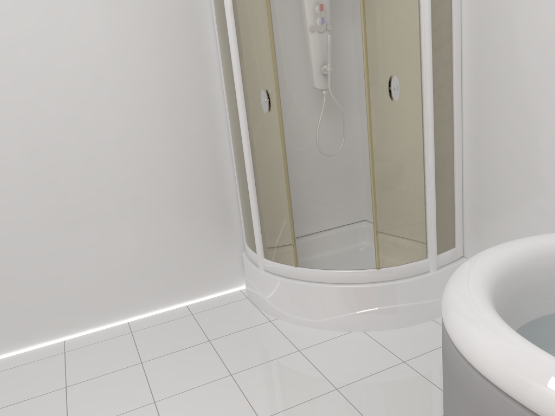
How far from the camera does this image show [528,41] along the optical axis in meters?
1.87

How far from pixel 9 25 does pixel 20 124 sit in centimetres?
45

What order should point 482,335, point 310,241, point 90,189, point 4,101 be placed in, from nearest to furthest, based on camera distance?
1. point 482,335
2. point 4,101
3. point 90,189
4. point 310,241

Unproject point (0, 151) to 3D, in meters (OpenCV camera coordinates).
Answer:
(-1.31, -0.27, 2.27)

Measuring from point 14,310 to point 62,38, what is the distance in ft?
4.49

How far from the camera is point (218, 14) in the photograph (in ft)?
7.90

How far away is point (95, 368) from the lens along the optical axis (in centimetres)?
226

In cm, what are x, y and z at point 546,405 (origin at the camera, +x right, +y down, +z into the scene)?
(48, 36, 86)

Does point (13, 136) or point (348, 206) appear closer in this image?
point (13, 136)

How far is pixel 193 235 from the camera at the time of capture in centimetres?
275

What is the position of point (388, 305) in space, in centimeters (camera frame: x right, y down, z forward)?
(53, 46, 227)

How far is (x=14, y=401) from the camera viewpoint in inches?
81.8

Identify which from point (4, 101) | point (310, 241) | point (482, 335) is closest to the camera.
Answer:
point (482, 335)

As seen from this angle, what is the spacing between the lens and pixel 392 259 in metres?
2.24

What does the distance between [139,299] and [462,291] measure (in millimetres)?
1951

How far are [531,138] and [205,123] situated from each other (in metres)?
1.60

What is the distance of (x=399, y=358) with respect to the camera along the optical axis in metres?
2.07

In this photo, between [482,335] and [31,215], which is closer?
[482,335]

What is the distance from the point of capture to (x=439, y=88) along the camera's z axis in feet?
7.03

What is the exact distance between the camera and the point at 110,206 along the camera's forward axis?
2.53m

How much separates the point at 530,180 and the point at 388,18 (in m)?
0.89

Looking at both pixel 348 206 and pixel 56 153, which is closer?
pixel 56 153

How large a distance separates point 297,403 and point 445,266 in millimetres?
1013
